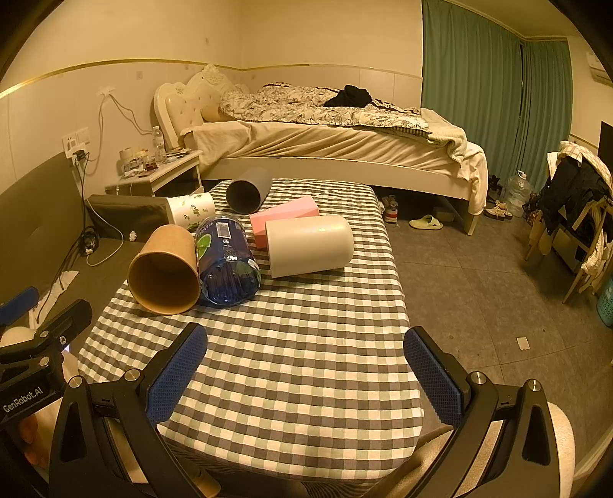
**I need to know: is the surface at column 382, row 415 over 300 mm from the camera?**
no

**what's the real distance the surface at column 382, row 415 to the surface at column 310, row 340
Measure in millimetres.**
roughly 103 mm

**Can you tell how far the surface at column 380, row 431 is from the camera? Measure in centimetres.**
roughly 14.9 cm

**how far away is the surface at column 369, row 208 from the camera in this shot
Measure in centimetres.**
roughly 45.4 cm

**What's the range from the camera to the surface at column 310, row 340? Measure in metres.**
roughly 0.227 m

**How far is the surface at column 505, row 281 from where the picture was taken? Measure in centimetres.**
roughly 98.8 cm

